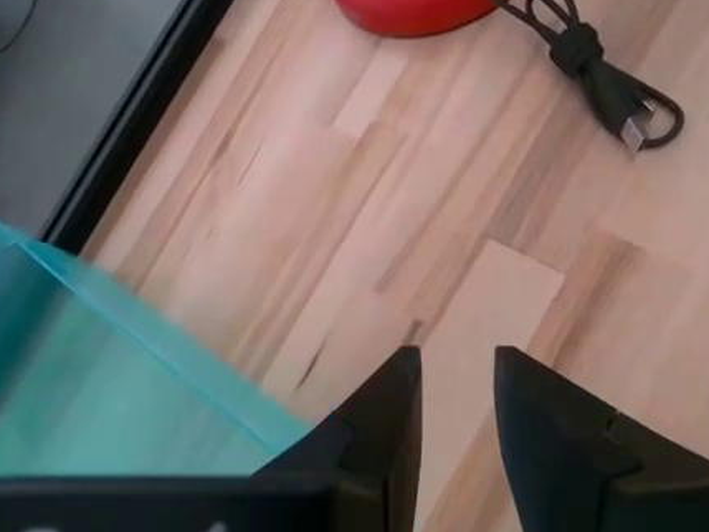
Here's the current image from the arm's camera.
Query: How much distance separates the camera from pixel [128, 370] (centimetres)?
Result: 33.7
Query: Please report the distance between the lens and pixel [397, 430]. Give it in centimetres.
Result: 6.9
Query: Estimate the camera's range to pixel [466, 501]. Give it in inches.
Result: 9.0
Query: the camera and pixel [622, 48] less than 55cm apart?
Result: Yes.
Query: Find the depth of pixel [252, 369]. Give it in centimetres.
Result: 29.7
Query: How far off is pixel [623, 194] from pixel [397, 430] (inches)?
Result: 8.1
